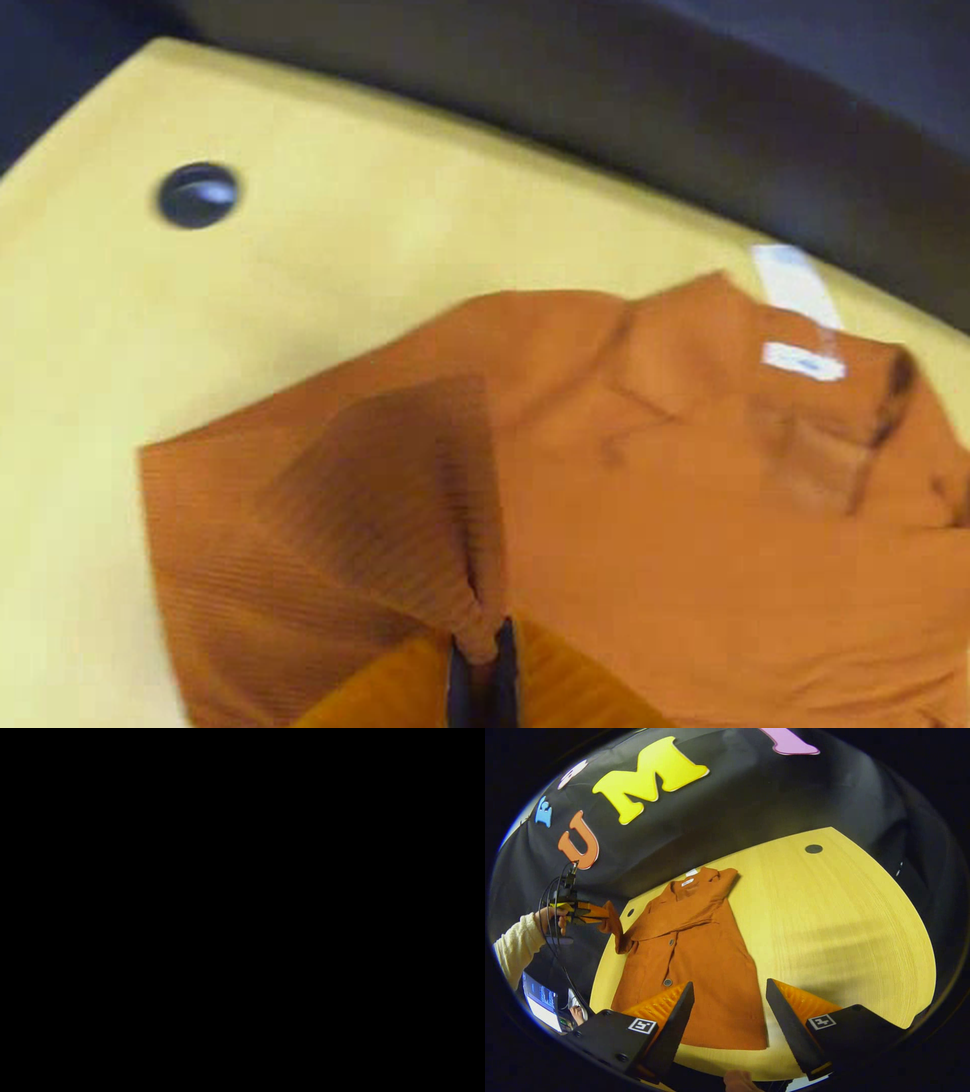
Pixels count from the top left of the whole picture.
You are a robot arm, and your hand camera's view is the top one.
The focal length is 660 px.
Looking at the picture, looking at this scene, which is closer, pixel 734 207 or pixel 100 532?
pixel 100 532

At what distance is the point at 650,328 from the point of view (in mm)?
391

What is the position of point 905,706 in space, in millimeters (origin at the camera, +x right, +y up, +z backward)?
(274, -257, -301)

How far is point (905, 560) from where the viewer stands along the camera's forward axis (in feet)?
1.139

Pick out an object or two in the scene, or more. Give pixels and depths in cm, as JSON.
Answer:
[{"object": "rust-orange ribbed knit garment", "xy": [744, 507], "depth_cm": 36.3}]

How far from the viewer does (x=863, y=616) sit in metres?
0.332

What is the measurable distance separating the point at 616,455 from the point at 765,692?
18.9 cm

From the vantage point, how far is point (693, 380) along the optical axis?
385 mm

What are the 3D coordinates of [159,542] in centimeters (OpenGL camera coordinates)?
(-16.7, -10.4, -29.0)

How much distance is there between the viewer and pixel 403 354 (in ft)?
1.182

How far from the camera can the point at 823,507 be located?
14.31 inches

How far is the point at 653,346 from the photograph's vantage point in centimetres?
38.5

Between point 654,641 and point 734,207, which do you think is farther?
point 734,207

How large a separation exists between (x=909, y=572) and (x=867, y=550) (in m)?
0.041

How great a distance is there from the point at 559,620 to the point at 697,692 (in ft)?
0.317

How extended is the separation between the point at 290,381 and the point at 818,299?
1.278 feet

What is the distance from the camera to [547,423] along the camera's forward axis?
362mm

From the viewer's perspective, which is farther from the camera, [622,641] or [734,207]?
[734,207]
